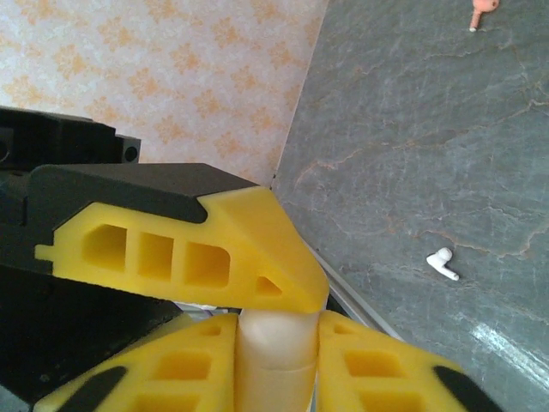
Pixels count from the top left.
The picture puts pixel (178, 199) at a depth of 2.6 inches.
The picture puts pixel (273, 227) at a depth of 3.3 inches.
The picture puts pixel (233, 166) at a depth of 29.9 inches.
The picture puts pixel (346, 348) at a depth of 2.8 inches.
